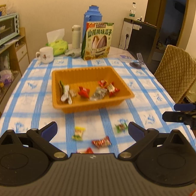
What is the depth separation between the red candy at (101, 142) and the sunflower-seed bag at (97, 41), the farther of the two (cm)? Leave out the unit.
Answer: 31.9
How far back from the lens is the green candy at (120, 127) (cm)? Leave out the unit.
Answer: 34.6
Where along the depth axis is the quilted chair at (177, 70), counting from the camera (cm)? Leave out the unit.
Answer: 80.4
Along the viewing direction, how far away is the surface at (157, 25) (cm)? Leave out the unit.
Answer: 203.9
What is the true 3D distance from the green candy at (120, 127) to the sunflower-seed bag at (97, 41) (cm)? Leave out the unit.
Answer: 51.6
Looking at this photo, what's the depth of the yellow candy at (78, 133) (cm)? Leave out the unit.
Answer: 31.4
Is it the case that the surface at (39, 43) is closer to the camera than the surface at (145, 123)?
Answer: no
